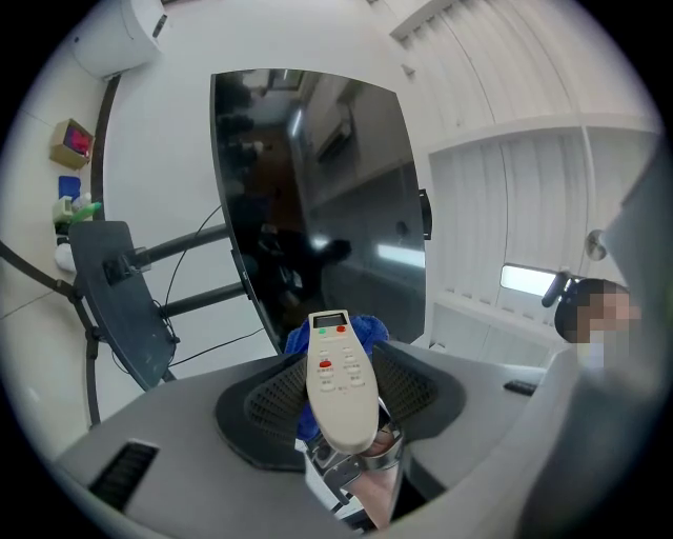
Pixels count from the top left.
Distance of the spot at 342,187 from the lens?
42.5 centimetres

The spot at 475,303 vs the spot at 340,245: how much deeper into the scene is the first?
92.2 centimetres

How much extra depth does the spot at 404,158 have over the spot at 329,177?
8.0 centimetres

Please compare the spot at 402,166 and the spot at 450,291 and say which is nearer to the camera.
The spot at 402,166

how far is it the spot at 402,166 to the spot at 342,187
26.2 centimetres

